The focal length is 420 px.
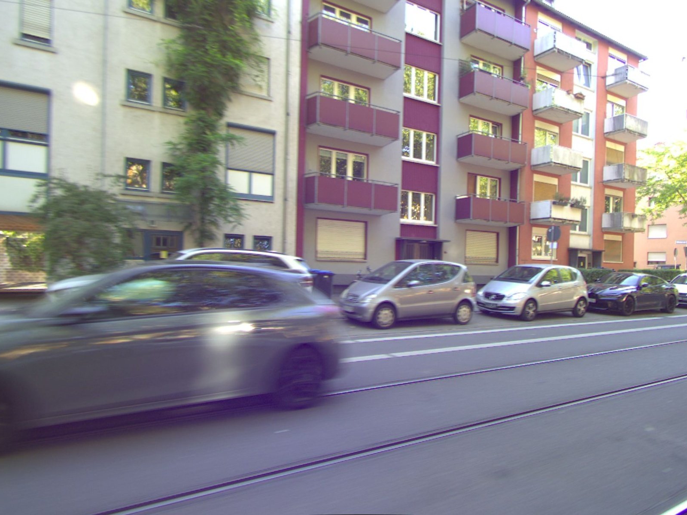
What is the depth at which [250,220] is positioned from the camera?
15053 millimetres

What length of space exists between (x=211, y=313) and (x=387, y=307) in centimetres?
630

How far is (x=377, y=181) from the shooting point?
54.9ft

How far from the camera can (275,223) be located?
15.5m

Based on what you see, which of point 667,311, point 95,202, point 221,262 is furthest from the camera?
point 667,311

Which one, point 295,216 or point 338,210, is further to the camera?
point 338,210

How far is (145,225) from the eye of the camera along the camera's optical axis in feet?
44.3

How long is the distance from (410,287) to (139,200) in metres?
8.73

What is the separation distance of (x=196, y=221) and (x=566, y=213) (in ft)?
59.2

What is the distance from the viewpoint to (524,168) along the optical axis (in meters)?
21.8

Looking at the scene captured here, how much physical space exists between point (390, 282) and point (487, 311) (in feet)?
13.8

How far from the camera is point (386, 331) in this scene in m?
8.68

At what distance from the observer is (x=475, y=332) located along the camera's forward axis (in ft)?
28.6

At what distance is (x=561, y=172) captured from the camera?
2320cm

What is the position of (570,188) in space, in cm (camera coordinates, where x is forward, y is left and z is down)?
(2398, -1321, -385)

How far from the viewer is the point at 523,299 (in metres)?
11.9

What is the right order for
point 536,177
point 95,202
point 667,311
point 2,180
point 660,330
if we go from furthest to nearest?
point 536,177 > point 667,311 > point 2,180 > point 95,202 > point 660,330

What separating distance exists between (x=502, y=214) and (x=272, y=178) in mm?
11324

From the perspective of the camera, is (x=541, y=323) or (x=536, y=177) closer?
(x=541, y=323)

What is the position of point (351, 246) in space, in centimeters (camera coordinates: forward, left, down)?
(1763, -34, -46)

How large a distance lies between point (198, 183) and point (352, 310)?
10.5m

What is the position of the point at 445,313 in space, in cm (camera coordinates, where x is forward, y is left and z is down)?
(1172, -286, 151)

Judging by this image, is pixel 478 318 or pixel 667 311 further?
pixel 667 311
